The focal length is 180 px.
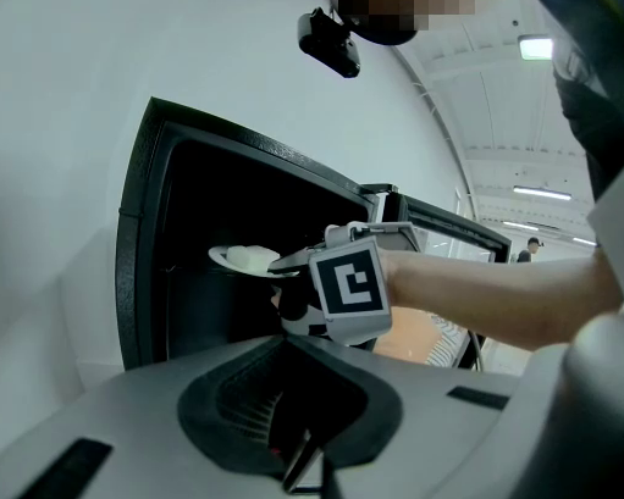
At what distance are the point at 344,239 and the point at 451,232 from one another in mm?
296

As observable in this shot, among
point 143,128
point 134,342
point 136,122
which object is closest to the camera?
point 143,128

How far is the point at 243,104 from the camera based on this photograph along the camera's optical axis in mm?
588

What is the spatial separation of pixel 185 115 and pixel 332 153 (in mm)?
877

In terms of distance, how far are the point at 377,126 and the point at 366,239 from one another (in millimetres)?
1277

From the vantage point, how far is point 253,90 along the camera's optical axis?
0.59m

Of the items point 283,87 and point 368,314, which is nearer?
point 368,314

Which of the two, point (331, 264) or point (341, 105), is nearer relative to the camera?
point (331, 264)

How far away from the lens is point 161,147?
0.437 ft

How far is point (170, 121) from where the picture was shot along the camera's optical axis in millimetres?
133

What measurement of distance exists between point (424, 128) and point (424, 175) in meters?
0.42

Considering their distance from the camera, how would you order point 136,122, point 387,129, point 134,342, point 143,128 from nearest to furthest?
point 143,128 < point 134,342 < point 136,122 < point 387,129

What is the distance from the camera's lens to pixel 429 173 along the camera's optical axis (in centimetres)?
157.4

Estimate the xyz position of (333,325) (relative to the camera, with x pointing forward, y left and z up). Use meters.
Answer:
(0.138, -0.018, -0.058)

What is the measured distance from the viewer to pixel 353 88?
868mm

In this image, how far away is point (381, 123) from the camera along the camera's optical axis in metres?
1.06

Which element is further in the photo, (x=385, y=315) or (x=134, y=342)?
(x=134, y=342)

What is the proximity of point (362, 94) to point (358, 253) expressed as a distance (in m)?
1.25

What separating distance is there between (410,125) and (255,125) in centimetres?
129.6

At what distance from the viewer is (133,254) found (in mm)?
139

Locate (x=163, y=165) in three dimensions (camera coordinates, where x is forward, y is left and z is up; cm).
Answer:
(14.0, 14.8, 8.6)

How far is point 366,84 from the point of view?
915 mm

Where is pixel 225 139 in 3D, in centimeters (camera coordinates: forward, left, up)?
(17.9, 9.8, 12.9)
